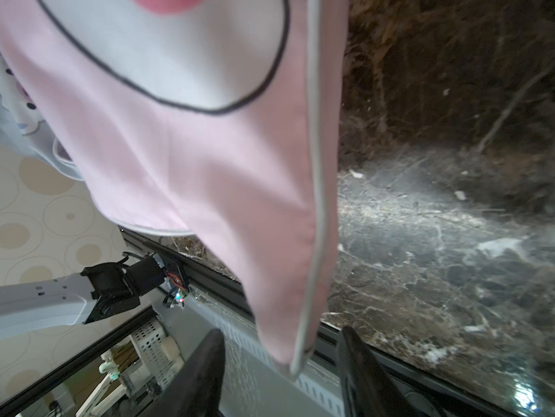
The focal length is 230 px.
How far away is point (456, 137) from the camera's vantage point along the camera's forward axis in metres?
0.115

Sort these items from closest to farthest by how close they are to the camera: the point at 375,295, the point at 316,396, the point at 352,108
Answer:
1. the point at 352,108
2. the point at 375,295
3. the point at 316,396

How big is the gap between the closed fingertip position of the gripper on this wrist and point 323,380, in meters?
0.219

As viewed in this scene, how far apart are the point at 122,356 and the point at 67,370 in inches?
4.99

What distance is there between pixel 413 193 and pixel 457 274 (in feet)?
0.169

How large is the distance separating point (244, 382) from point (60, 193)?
2.058 ft

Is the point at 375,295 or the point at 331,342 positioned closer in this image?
the point at 375,295

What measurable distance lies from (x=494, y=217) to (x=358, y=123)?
84 mm

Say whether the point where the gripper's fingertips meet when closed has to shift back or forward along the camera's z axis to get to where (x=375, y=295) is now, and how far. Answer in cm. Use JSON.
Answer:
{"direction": "forward", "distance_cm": 8.5}

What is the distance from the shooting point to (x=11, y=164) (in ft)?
1.789

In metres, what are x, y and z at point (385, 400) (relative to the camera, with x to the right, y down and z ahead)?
(0.028, 0.046, 0.060)

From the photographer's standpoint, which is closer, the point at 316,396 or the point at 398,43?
the point at 398,43

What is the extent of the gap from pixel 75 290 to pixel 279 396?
36.1 centimetres

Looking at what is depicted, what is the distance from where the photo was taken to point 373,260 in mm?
170

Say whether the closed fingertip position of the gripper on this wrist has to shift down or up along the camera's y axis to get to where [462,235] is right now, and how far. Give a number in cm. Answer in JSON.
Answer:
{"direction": "up", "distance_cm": 3.6}

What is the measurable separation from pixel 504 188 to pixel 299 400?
340mm

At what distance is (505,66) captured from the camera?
0.096m

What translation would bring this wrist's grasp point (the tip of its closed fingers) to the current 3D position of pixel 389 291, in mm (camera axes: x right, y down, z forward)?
(80, 7, 75)

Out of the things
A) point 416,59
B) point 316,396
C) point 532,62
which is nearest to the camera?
point 532,62

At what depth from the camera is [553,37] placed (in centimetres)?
8.6

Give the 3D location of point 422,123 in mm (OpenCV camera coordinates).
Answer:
(76, -42, 121)

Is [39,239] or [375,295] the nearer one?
[375,295]

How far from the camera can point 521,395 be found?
0.137 m

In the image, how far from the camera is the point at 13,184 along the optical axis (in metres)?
0.548

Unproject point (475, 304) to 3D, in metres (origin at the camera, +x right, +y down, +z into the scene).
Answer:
(0.117, 0.053, 0.136)

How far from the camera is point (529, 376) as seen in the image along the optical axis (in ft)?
0.427

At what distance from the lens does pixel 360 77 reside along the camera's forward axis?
0.133 metres
